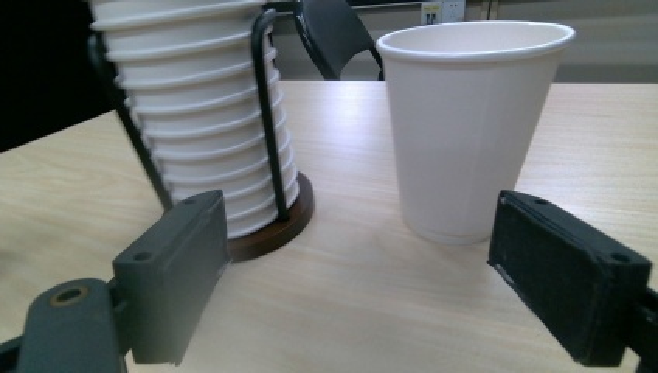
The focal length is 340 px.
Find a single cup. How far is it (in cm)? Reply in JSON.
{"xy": [472, 123], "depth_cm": 14.8}
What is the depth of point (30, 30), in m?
0.895
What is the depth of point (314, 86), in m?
0.524
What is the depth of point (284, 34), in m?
1.649
